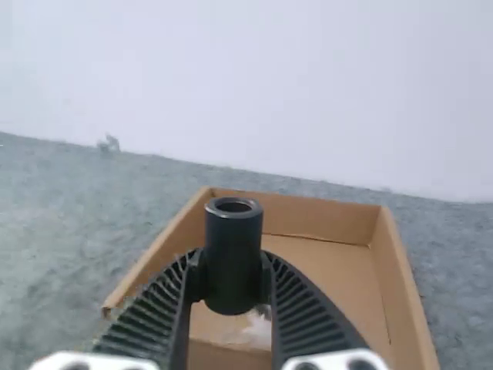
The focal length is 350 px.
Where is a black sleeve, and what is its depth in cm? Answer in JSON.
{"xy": [233, 251], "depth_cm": 10.8}
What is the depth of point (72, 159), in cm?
46.9
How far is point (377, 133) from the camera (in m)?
0.382
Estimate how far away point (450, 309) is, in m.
0.236
